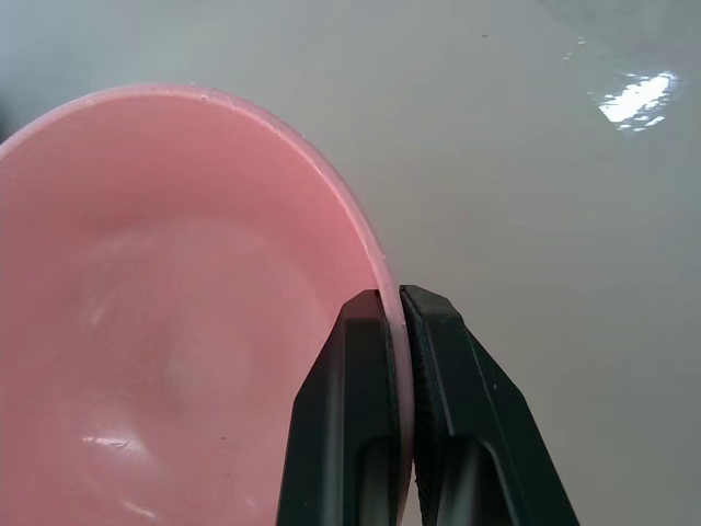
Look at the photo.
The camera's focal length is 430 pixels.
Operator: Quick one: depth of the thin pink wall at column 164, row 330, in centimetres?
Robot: 13.7 centimetres
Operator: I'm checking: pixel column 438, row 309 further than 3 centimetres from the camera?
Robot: yes
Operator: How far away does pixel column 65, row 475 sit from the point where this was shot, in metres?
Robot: 0.130 metres
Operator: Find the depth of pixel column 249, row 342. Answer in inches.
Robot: 5.1 inches
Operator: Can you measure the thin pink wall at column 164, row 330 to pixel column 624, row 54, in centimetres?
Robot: 17.2 centimetres
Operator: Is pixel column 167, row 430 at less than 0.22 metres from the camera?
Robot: yes
